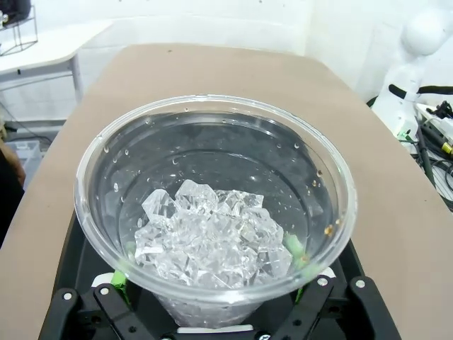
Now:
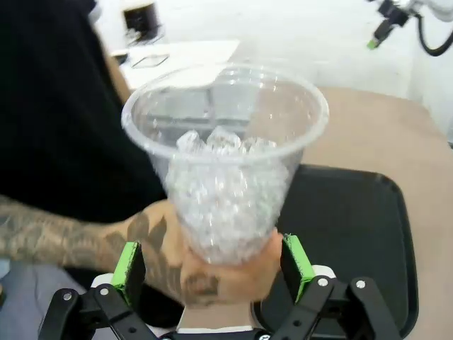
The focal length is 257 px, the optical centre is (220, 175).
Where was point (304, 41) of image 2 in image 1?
[185, 24]
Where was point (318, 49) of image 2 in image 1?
[201, 31]
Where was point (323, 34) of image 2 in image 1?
[206, 15]
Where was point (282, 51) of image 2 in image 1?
[161, 37]
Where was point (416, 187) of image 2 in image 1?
[320, 133]
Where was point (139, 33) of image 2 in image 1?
[6, 16]
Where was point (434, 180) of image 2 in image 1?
[345, 126]
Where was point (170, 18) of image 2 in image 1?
[49, 11]
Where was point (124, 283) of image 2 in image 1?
on the gripper
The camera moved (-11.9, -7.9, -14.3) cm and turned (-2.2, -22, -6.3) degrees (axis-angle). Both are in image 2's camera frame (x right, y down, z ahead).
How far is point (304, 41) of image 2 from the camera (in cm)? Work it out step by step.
Match in image 1: (185, 24)
Lens distortion: too large to triangulate
Depth by eye: about 129.7 cm
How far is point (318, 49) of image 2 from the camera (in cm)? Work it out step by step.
Match in image 1: (201, 31)
Lens distortion: too large to triangulate
Depth by eye: about 129.9 cm
